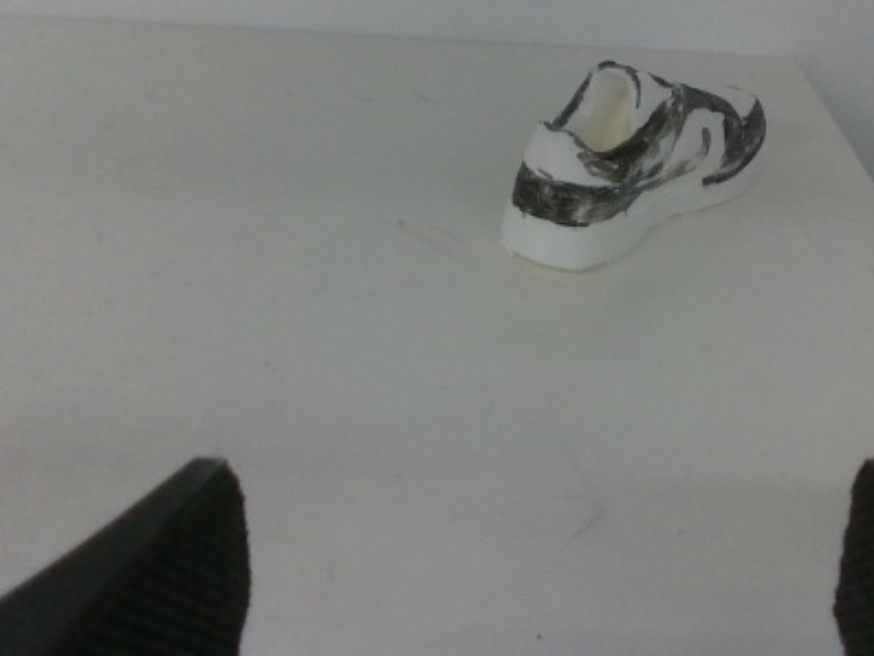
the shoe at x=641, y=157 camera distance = 17 in.
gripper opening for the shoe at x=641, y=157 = 3 in.
